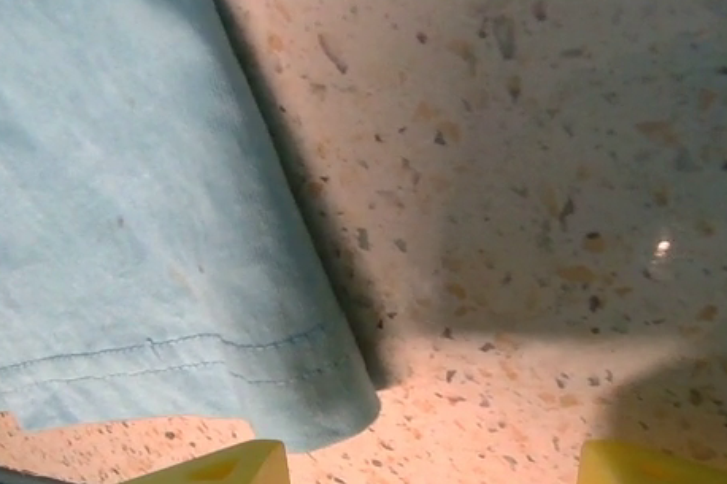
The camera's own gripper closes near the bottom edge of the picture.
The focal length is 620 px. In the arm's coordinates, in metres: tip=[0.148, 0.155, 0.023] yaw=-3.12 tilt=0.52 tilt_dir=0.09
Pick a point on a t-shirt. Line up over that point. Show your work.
T-shirt: at (88, 170)
Where the gripper would land: (481, 400)
Offset right in the picture ≈ -0.091 m
Offset up in the picture ≈ 0.027 m
Picture right, in the arm's axes = (cos(yaw), sin(yaw)) = (cos(-3.12), sin(-3.12)) = (-1.000, -0.022)
Picture up, in the arm's axes = (-sin(yaw), cos(yaw)) = (0.022, -1.000)
Move = offset right * picture right + offset up * picture up = -0.091 * (-1.000, -0.022) + 0.027 * (0.022, -1.000) = (0.092, -0.025) m
Goal = tip + move = (0.148, 0.155) + (0.092, -0.025) = (0.240, 0.130) m
Distance to move = sqrt(0.092^2 + (-0.025)^2) = 0.095 m
Lined up already (within 0.02 m)? 0.095 >= 0.02, so no
